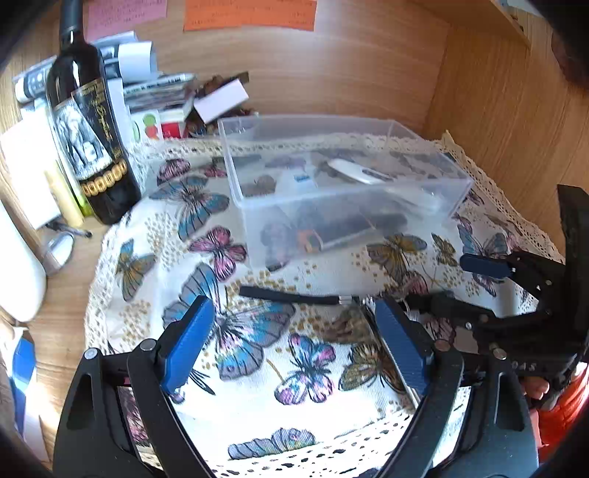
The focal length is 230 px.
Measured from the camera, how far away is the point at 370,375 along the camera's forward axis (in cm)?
12.8

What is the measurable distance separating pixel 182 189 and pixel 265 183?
0.098 m

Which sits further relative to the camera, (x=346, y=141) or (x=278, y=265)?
(x=346, y=141)

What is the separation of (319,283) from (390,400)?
0.107 meters

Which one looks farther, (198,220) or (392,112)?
(392,112)

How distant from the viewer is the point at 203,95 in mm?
242

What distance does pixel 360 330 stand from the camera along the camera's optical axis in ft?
0.502

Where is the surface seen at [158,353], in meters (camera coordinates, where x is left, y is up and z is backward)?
(0.049, -0.042, -0.063)

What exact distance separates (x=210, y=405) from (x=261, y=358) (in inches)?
1.91

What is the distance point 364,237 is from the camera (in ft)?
0.676

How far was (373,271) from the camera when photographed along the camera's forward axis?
0.620ft

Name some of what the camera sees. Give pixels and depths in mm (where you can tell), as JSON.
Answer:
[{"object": "butterfly cloth", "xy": [258, 397], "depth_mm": 114}, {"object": "white plug adapter", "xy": [300, 180], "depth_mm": 202}, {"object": "black strap", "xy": [291, 295], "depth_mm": 168}, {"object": "clear plastic box", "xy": [434, 200]}, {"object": "dark wine bottle", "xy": [87, 125]}, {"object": "dark lighter-like stick", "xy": [342, 235], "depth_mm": 189}]

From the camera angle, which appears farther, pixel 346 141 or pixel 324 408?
pixel 346 141

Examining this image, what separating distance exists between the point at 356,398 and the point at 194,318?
11.4 centimetres

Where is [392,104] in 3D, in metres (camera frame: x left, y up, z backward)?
(-0.212, 0.288, -0.395)

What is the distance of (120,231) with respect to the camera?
18.9cm

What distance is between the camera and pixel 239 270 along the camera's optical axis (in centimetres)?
17.8

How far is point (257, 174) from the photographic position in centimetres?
27.4
